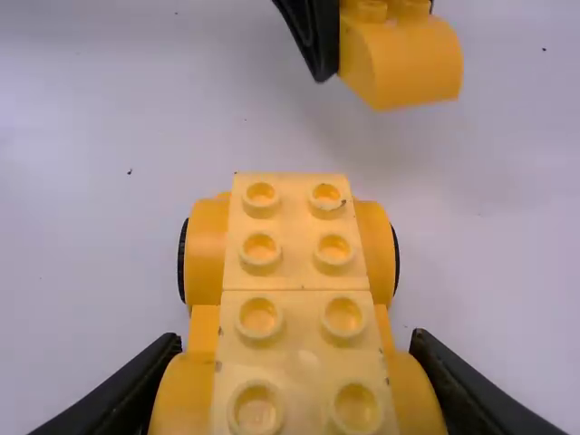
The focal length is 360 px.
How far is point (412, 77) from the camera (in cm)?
10.7
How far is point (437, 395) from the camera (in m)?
0.07
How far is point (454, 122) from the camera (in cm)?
18.7
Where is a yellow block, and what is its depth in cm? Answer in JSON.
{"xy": [293, 228], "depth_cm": 8.4}
